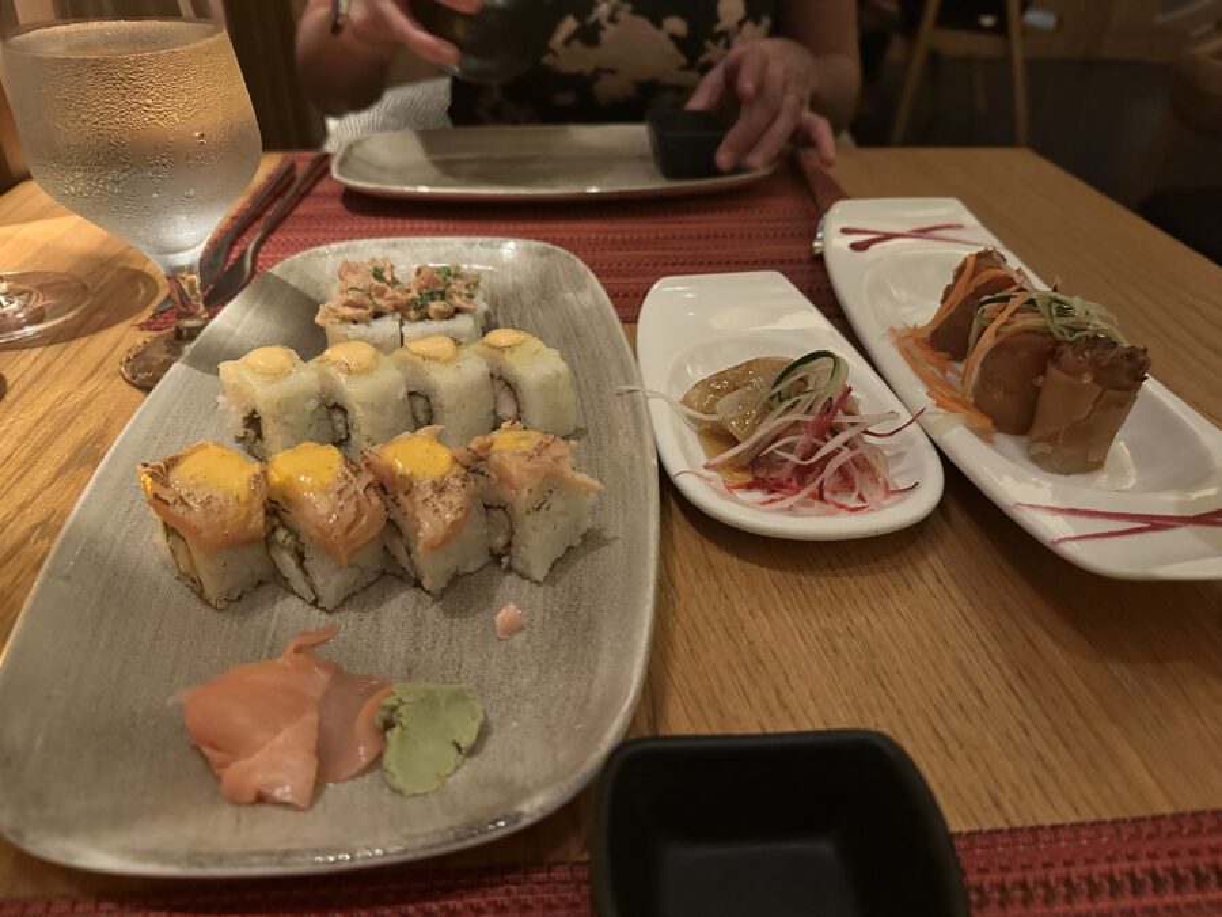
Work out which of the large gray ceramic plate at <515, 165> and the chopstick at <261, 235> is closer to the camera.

The chopstick.

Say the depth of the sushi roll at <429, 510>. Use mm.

348 mm.

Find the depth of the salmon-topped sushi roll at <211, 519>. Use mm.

341 mm.

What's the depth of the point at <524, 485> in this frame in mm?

355 mm.

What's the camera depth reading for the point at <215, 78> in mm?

411 mm.

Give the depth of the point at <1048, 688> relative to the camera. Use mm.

337 mm.

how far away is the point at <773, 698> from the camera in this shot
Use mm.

333 mm.

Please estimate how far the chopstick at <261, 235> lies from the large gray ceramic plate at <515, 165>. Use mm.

167 mm.

